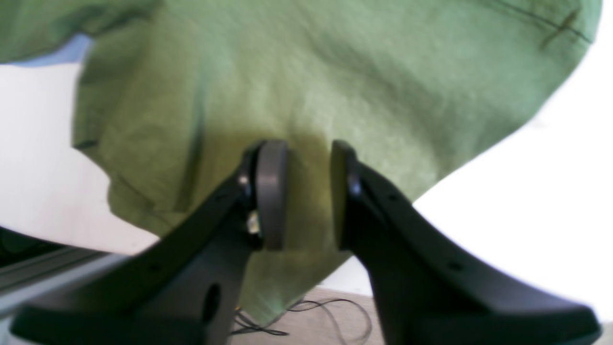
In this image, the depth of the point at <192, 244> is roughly 63 mm.
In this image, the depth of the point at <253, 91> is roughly 124 mm.
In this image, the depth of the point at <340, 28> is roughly 114 mm.
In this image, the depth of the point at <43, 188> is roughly 148 mm.
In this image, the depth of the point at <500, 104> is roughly 106 mm.
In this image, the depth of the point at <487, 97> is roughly 106 mm.
